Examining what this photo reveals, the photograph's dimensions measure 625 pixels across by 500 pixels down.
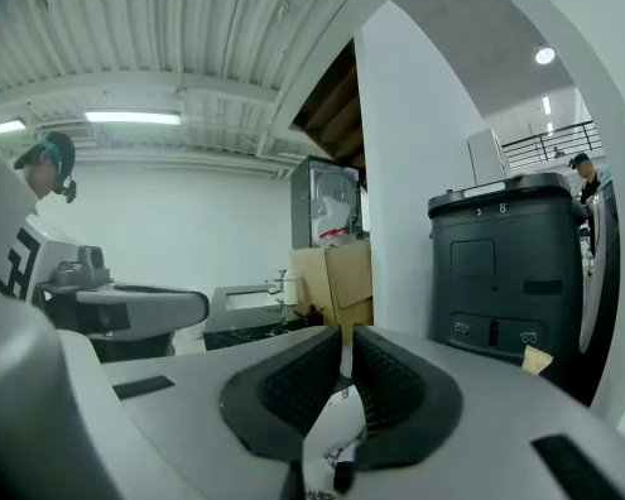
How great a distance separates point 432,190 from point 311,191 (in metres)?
0.971

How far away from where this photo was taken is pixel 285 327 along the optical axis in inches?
31.48

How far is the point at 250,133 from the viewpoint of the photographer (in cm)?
238.0

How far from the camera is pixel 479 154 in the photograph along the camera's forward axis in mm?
1239

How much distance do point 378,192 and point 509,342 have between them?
0.761 metres

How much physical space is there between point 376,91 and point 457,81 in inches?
89.09

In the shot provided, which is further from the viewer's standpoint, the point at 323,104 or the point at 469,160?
the point at 323,104

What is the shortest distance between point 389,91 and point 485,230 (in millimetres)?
964

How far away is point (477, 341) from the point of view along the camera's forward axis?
0.470 metres

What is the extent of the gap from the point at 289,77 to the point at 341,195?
46.69 inches

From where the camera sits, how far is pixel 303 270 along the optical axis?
103.5 cm

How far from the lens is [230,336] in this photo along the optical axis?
709 millimetres

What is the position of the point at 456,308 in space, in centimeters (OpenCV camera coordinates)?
(49.8, 22.4, 55.1)

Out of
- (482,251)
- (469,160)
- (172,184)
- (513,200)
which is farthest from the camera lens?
(172,184)

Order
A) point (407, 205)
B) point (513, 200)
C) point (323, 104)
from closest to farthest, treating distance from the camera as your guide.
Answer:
point (513, 200)
point (407, 205)
point (323, 104)

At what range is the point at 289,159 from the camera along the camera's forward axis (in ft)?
8.957

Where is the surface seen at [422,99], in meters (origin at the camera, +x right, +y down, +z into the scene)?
(0.772, -1.113, 0.998)

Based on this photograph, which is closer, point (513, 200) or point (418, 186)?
point (513, 200)

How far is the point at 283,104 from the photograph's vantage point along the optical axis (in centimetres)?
164.0

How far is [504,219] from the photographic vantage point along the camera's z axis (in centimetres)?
39.2

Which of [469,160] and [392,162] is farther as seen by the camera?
[469,160]

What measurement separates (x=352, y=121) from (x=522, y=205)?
6.309 feet

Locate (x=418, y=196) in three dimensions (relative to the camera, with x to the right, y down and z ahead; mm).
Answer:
(555, -280, 880)
